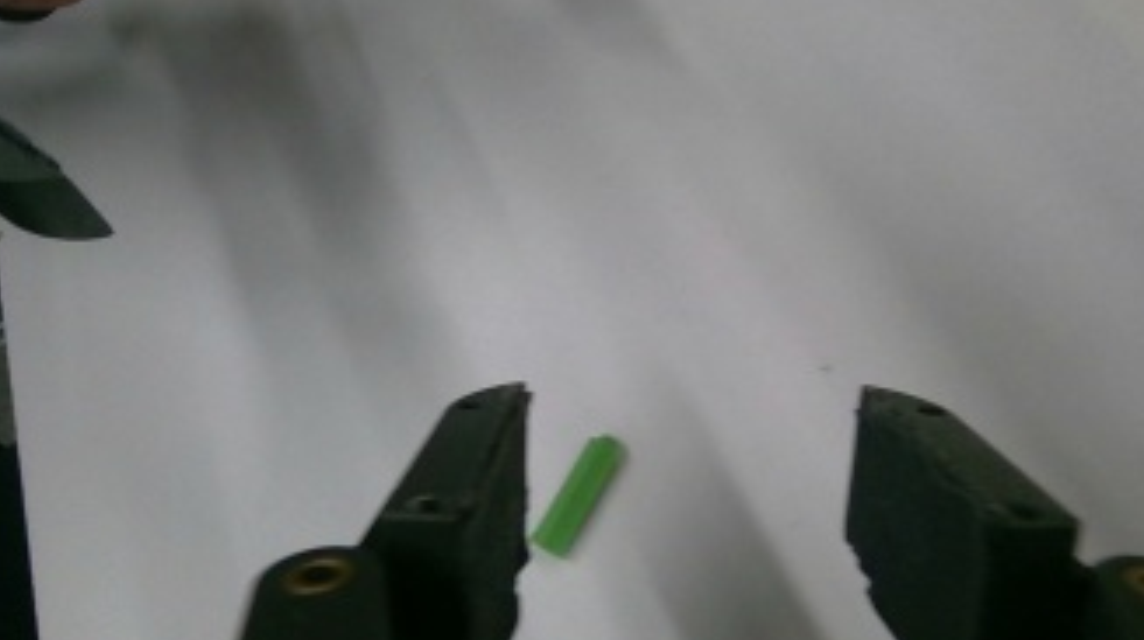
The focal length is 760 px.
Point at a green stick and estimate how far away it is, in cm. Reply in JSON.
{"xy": [578, 494], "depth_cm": 14.8}
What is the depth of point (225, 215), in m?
0.200
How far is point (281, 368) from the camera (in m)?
0.178
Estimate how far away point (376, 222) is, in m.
0.190
